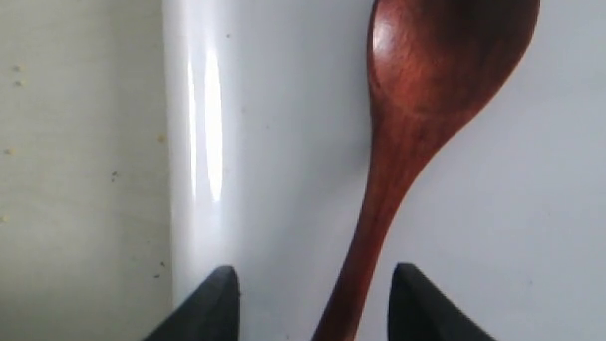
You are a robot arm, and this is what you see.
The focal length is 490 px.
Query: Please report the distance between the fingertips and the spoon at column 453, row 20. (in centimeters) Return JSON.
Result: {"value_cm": 8.5}
